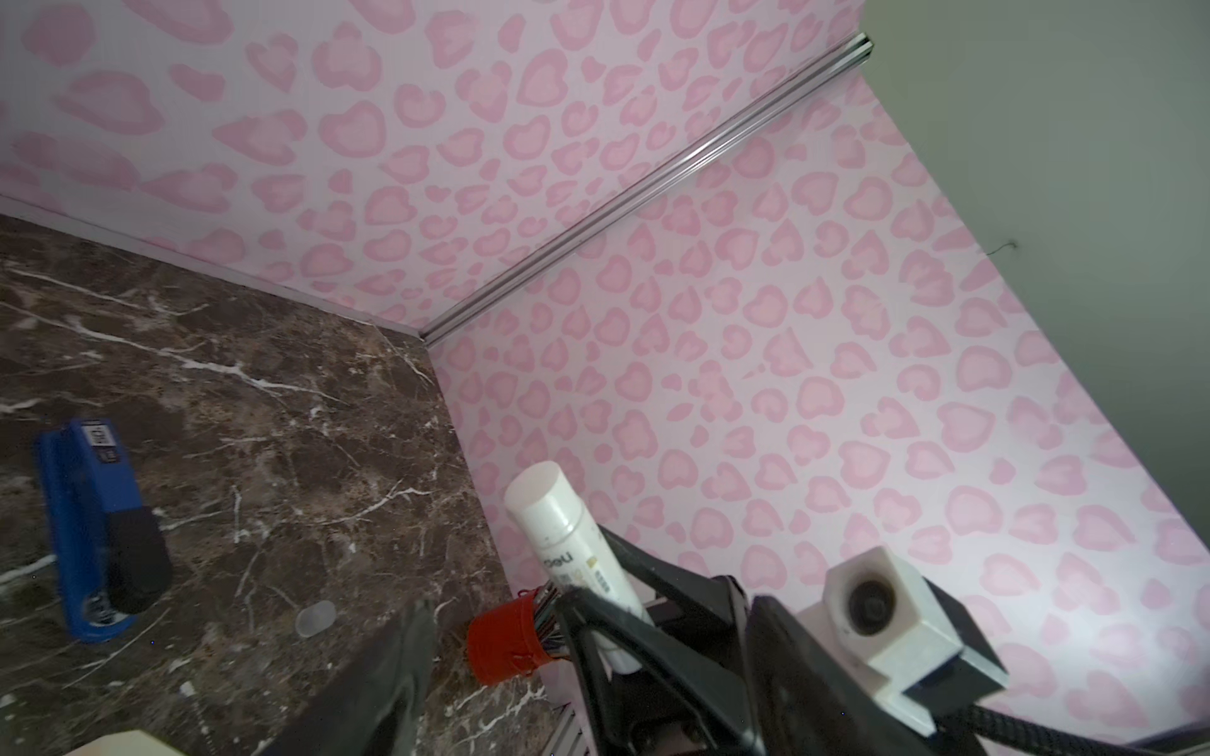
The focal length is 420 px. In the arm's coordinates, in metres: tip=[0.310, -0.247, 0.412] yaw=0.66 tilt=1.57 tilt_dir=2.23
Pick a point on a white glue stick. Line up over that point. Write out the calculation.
White glue stick: at (567, 537)
Spot straight below the gripper: below the picture
Gap right in the picture ≈ 0.021 m
Gap up in the picture ≈ 0.050 m
Picture right, in the arm's axes = (cos(yaw), sin(yaw)) = (cos(0.66), sin(0.66)) = (0.790, 0.613)
Picture up, in the arm's axes = (-sin(yaw), cos(yaw)) = (-0.613, 0.790)
Move = gap right · picture right + gap up · picture up = 0.021 · (0.790, 0.613) + 0.050 · (-0.613, 0.790) = (-0.014, 0.052) m
Goal = tip + move = (0.310, -0.247) + (-0.014, 0.052) = (0.296, -0.195) m
Distance to move = √((-0.014)² + 0.052²) = 0.054 m
Lined up before the move (within 0.02 m)? 0.054 ≥ 0.02, so no
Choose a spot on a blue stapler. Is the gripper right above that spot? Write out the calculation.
Blue stapler: at (99, 529)
Spot straight below the gripper: below the picture
Gap right in the picture ≈ -0.067 m
Gap up in the picture ≈ 0.167 m
Picture right, in the arm's axes = (cos(yaw), sin(yaw)) = (cos(0.66), sin(0.66)) = (0.790, 0.613)
Picture up, in the arm's axes = (-sin(yaw), cos(yaw)) = (-0.613, 0.790)
Move = gap right · picture right + gap up · picture up = -0.067 · (0.790, 0.613) + 0.167 · (-0.613, 0.790) = (-0.155, 0.091) m
Goal = tip + move = (0.310, -0.247) + (-0.155, 0.091) = (0.155, -0.156) m
Distance to move = √((-0.155)² + 0.091²) = 0.180 m
Lined up (within 0.02 m)? 0.180 ≥ 0.02, so no
